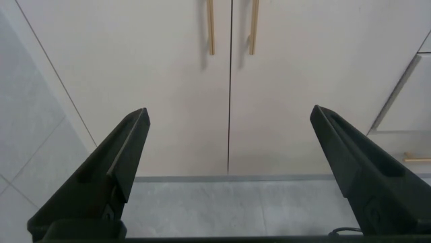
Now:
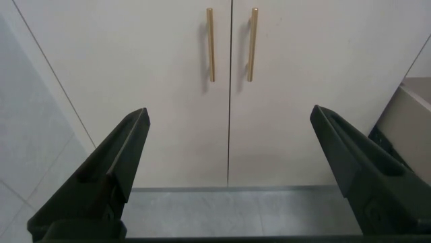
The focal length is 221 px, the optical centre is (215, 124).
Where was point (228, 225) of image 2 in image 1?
[228, 216]
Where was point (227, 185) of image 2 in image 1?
[227, 174]
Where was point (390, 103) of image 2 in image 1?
[400, 84]
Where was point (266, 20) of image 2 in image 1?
out of view
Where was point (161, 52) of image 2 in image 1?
[158, 23]
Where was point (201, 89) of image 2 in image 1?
[199, 66]
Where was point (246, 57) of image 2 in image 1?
[248, 30]
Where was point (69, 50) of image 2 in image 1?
[59, 22]
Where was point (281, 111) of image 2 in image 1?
[284, 91]
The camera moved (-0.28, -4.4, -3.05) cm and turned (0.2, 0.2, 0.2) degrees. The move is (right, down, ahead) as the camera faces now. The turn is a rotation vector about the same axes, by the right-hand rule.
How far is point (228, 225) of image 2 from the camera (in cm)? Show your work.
In image 1: (228, 216)
Lens distortion: small
Without the rotation = (228, 216) rotated by (-0.2, -0.2, -0.2) degrees = (228, 217)
Shift in y = 217 - 225 = -8 px, too small to triangulate
Estimated depth ≈ 81.5 cm
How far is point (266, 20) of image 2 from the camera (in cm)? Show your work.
In image 1: out of view, so can't triangulate
Estimated depth ≈ 41.2 cm
